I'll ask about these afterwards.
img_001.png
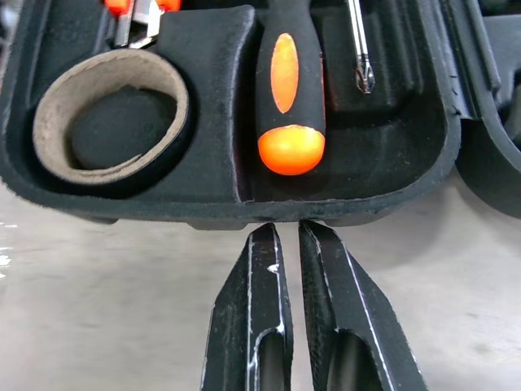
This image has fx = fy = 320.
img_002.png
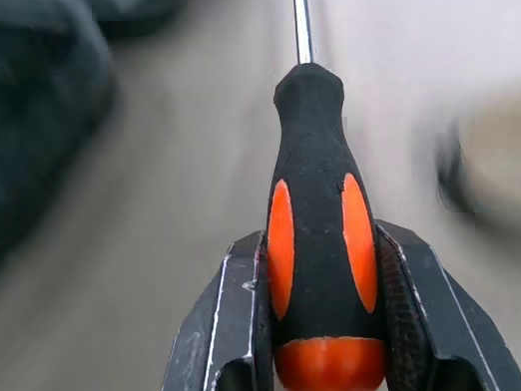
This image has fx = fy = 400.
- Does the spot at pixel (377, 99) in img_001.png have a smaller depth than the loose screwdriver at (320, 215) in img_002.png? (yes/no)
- no
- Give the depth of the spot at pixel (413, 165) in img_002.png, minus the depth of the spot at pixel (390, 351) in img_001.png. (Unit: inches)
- 2.6 inches
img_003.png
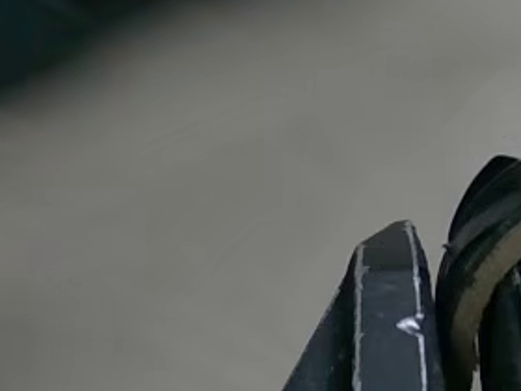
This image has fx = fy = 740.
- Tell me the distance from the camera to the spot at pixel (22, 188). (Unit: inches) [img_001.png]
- around 4.4 inches
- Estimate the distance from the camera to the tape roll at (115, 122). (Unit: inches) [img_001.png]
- around 5.2 inches
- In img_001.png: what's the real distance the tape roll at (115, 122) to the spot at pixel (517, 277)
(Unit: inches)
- around 6.7 inches
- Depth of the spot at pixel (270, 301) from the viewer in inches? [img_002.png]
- around 3.0 inches
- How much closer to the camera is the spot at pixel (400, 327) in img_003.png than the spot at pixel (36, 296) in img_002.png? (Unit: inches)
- 1.4 inches
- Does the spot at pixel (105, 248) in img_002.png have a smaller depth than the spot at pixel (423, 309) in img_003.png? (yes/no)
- no
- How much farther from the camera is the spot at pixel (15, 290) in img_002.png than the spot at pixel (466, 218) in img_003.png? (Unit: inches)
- 0.9 inches
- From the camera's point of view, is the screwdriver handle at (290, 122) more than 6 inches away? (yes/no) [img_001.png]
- no
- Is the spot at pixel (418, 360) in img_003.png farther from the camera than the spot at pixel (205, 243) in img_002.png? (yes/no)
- no
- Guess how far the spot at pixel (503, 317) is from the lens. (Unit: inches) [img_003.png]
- around 2.8 inches
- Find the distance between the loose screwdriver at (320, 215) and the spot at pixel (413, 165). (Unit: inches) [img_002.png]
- around 2.2 inches
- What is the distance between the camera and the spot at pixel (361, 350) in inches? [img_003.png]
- around 2.6 inches
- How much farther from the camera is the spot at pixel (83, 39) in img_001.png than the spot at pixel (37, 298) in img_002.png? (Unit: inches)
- 1.5 inches
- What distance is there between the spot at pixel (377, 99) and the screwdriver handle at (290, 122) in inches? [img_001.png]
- around 1.5 inches
